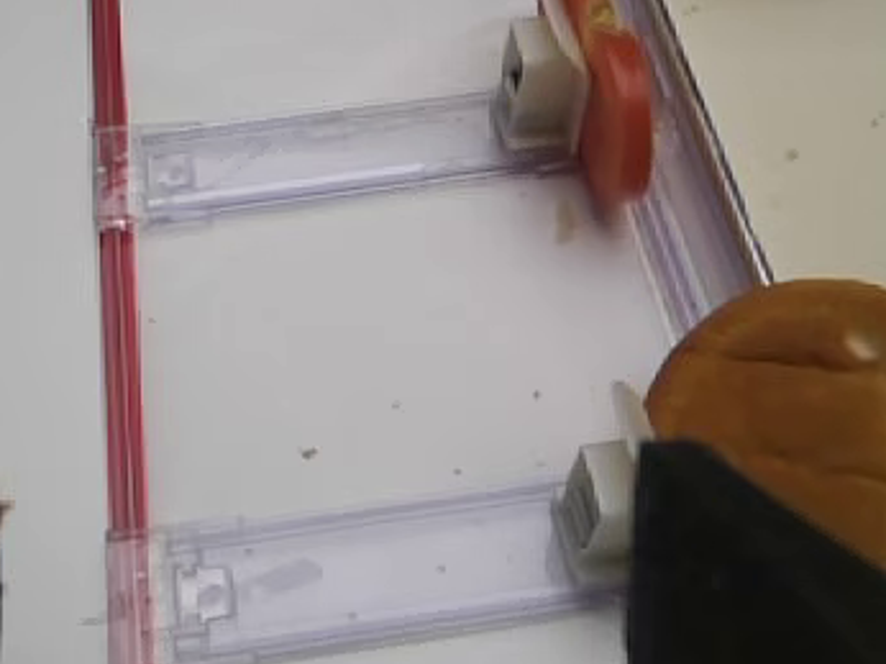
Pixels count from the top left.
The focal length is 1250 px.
I'd like the distance from the camera to the tomato slice at (618, 129). Answer: Approx. 13.7 inches
